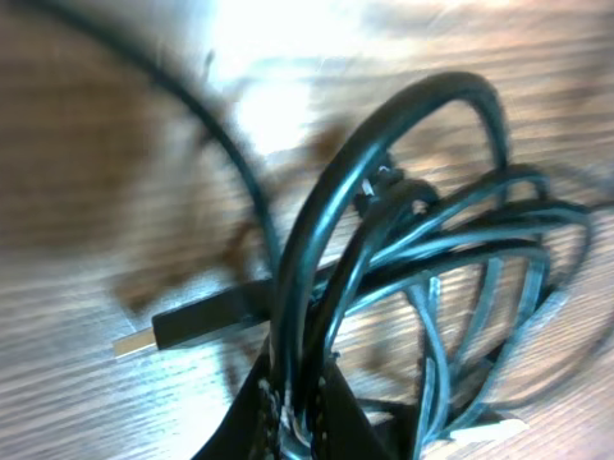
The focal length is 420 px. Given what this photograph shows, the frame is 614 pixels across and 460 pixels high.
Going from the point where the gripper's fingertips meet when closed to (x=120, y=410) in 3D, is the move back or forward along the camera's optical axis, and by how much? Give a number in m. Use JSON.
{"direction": "forward", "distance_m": 0.023}

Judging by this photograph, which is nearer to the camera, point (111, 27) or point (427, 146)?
point (111, 27)

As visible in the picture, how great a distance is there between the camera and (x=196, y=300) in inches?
4.41

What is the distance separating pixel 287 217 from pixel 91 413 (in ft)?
0.25

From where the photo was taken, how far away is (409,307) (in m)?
0.14

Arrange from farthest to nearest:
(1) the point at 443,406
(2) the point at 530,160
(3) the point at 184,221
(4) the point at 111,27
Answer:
(1) the point at 443,406
(2) the point at 530,160
(3) the point at 184,221
(4) the point at 111,27

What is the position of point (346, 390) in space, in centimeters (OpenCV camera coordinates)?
(0.7, 2.9, 7.5)

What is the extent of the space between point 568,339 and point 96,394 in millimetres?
196

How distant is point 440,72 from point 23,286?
0.12m

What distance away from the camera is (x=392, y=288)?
0.366ft

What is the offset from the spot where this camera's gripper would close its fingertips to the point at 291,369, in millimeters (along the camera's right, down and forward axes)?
(-2, -6, -13)

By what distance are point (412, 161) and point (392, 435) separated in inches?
4.47

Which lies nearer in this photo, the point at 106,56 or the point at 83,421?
the point at 106,56

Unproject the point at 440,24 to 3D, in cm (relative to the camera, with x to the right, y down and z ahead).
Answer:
(3.4, -5.3, 10.6)

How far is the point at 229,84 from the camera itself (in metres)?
0.09

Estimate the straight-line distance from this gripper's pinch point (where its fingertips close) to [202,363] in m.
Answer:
0.04

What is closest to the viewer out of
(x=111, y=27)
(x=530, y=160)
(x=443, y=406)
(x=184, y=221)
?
(x=111, y=27)

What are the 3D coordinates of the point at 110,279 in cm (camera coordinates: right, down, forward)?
(-4.8, 1.2, 10.1)

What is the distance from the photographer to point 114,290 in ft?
0.34

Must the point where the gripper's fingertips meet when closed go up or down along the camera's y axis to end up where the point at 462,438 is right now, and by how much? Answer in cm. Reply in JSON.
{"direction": "down", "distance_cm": 6.1}

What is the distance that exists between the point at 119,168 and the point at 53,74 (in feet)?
0.07

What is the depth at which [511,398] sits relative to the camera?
195 millimetres

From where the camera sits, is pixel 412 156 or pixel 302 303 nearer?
pixel 302 303

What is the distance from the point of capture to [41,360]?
10.3 centimetres

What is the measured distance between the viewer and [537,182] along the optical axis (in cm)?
13.7

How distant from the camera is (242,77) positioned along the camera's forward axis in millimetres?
93

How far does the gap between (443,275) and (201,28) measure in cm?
10.7
